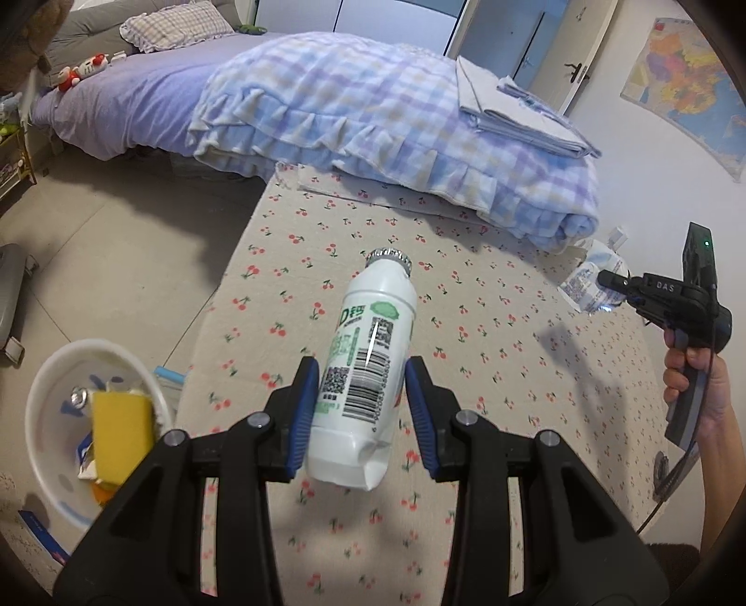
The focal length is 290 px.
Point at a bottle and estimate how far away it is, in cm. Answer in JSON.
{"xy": [366, 368], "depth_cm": 9.8}
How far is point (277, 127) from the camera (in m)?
0.35
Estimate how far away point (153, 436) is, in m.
0.17
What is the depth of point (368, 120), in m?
0.34
